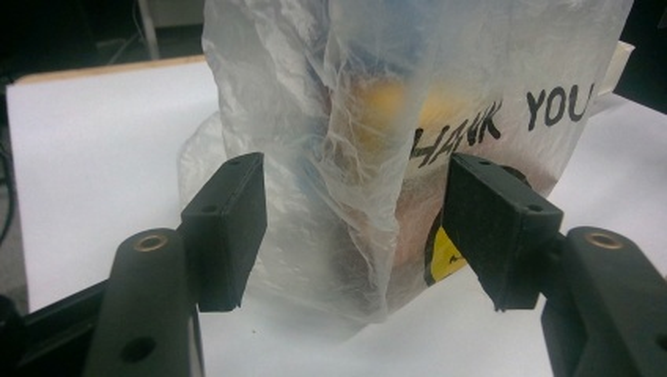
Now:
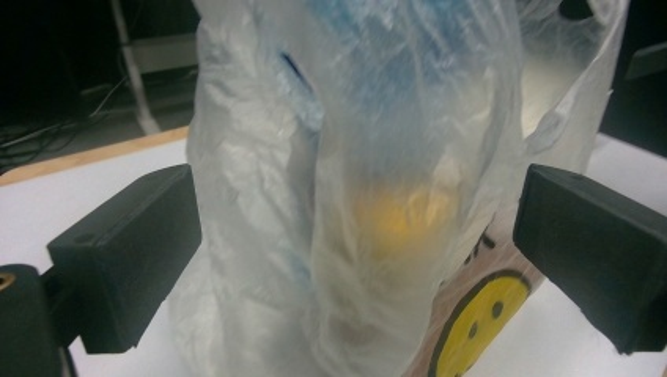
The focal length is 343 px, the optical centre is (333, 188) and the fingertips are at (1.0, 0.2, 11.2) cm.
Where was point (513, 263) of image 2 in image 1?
[516, 163]
